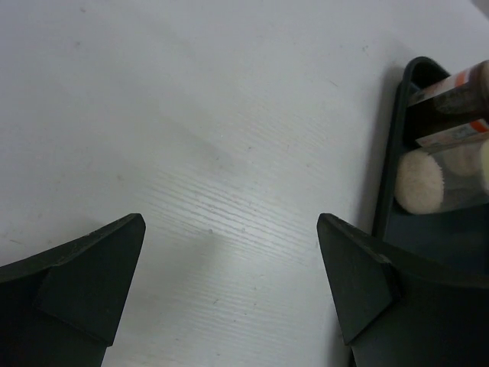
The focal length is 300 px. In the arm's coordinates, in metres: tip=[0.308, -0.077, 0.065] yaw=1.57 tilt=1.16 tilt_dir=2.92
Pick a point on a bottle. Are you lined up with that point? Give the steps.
Bottle: at (447, 112)
Where the gripper would land if lowered straight down: (195, 229)
Offset right in the image ≈ 0.218 m
Offset up in the image ≈ 0.108 m
Image right, in the arm's axes = (cos(yaw), sin(yaw)) = (cos(1.57), sin(1.57)) = (0.001, 1.000)
Image up, in the arm's axes = (-sin(yaw), cos(yaw)) = (-1.000, 0.001)
Move = offset right * image right + offset up * image up = 0.218 * (0.001, 1.000) + 0.108 * (-1.000, 0.001) = (-0.108, 0.218) m
Goal = tip + move = (0.308, -0.077) + (-0.108, 0.218) = (0.200, 0.141) m
Length of the move = sqrt((-0.108)^2 + 0.218^2) = 0.243 m
Lined up (within 0.02 m)? 0.243 >= 0.02, so no
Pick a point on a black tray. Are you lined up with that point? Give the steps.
Black tray: at (452, 238)
Where the gripper would land if lowered straight down: (195, 229)
Offset right in the image ≈ 0.285 m
Offset up in the image ≈ -0.002 m
Image right, in the arm's axes = (cos(yaw), sin(yaw)) = (cos(1.57), sin(1.57)) = (0.001, 1.000)
Image up, in the arm's axes = (-sin(yaw), cos(yaw)) = (-1.000, 0.001)
Move = offset right * image right + offset up * image up = 0.285 * (0.001, 1.000) + (-0.002) * (-1.000, 0.001) = (0.002, 0.285) m
Goal = tip + move = (0.308, -0.077) + (0.002, 0.285) = (0.310, 0.208) m
Length of the move = sqrt(0.002^2 + 0.285^2) = 0.285 m
Lined up (within 0.02 m)? 0.285 >= 0.02, so no
